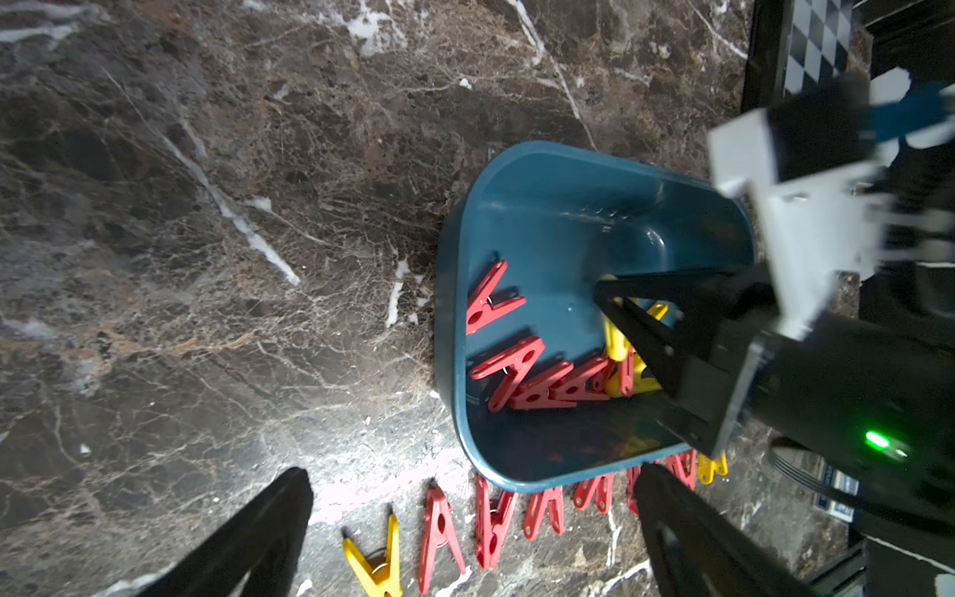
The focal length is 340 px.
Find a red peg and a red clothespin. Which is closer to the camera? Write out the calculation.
Red peg: pixel (552, 500), depth ≈ 24.8 cm
Red clothespin: pixel (482, 314), depth ≈ 21.1 cm
Depths: 21.1 < 24.8
Closer to the camera: red clothespin
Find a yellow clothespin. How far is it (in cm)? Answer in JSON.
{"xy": [386, 573], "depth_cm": 19.4}
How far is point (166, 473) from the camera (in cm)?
15.8
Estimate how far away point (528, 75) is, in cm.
24.0
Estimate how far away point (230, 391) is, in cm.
16.8
